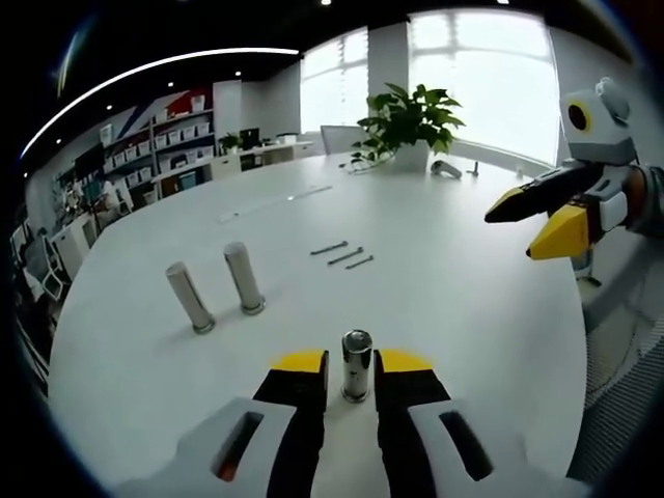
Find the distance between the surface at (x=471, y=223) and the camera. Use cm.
36
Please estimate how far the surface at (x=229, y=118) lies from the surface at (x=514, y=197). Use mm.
5641
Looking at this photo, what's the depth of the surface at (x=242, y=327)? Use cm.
17
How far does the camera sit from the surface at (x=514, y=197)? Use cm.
14
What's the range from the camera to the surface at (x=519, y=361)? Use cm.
13
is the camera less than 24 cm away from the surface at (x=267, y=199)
no
